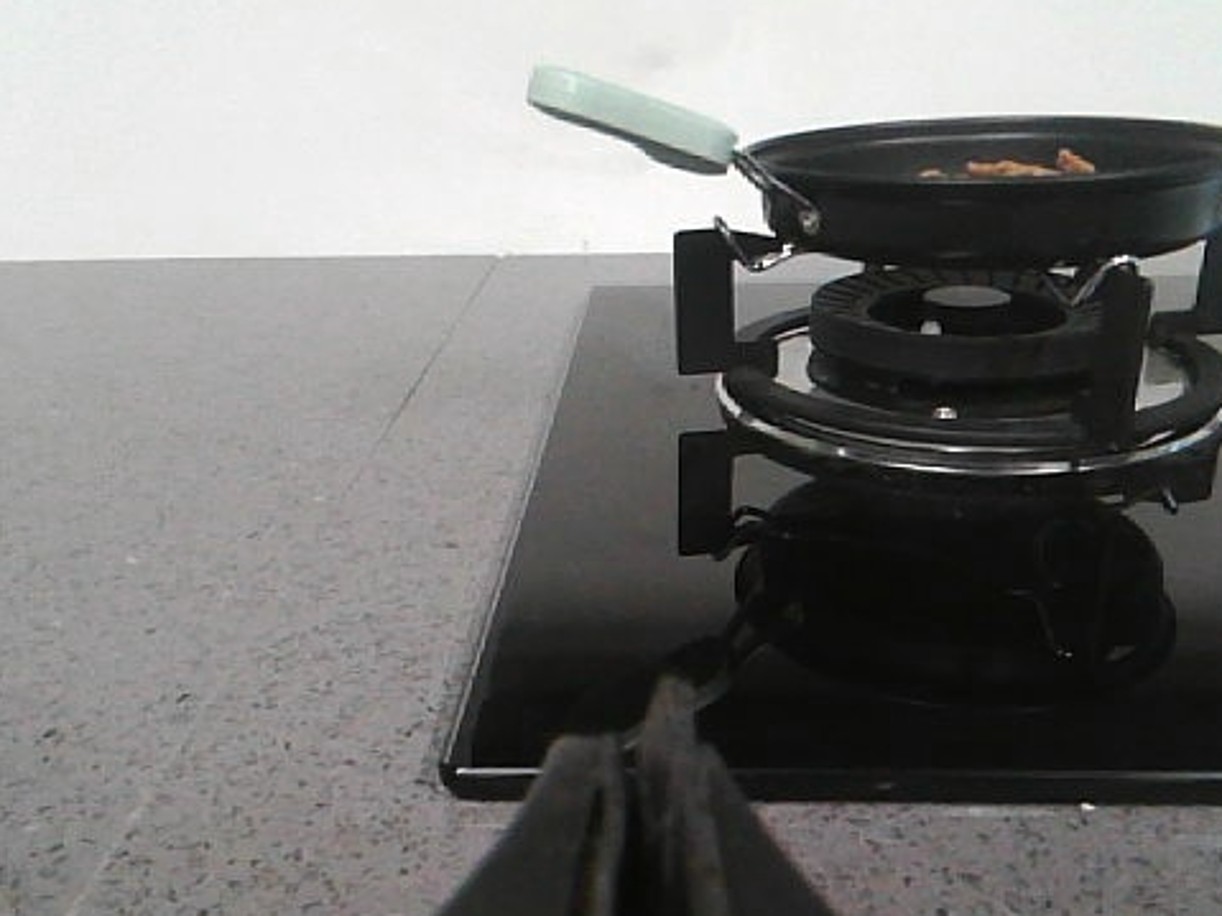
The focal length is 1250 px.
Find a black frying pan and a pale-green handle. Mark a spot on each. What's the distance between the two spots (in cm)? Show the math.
Black frying pan: at (993, 184), depth ≈ 34.1 cm
Pale-green handle: at (628, 110), depth ≈ 35.6 cm
Difference across the image ≈ 10.2 cm
Depth difference = 35.6 − 34.1 = 1.5 cm
Straight-line distance = √(difference across the image² + depth difference²) = √(10.2² + 1.5²) = 10.3 cm
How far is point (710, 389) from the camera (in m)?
0.48
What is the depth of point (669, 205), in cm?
69.9
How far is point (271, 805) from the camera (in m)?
0.25
